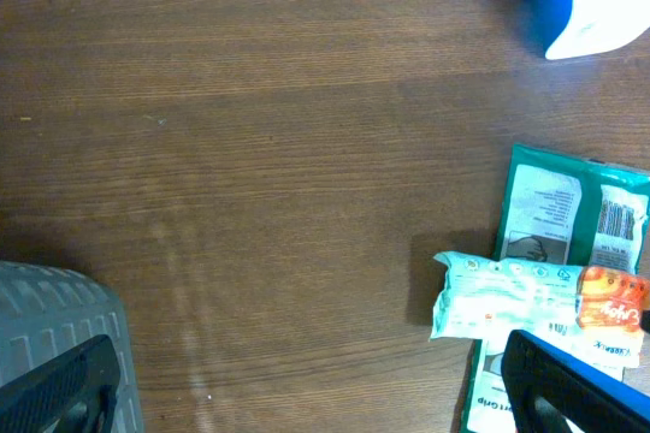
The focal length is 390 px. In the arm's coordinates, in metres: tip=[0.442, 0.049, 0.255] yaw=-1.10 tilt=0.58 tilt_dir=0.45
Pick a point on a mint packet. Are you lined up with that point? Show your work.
Mint packet: at (578, 206)
Where the gripper would land: (307, 290)
Error right in the image ~ 0.247 m
Error up in the image ~ 0.081 m
Image right, in the arm's axes = (cos(yaw), sin(yaw)) = (cos(-1.10), sin(-1.10)) = (0.454, -0.891)
Image up, in the arm's axes = (-sin(yaw), cos(yaw)) = (0.891, 0.454)
Move = error right * image right + error up * image up = 0.247 * (0.454, -0.891) + 0.081 * (0.891, 0.454) = (0.184, -0.183) m
Goal = tip + move = (0.442, 0.049) + (0.184, -0.183) = (0.626, -0.134) m
Distance to move = sqrt(0.184**2 + (-0.183)**2) = 0.260 m
Lined up (within 0.02 m)? 0.260 >= 0.02, so no
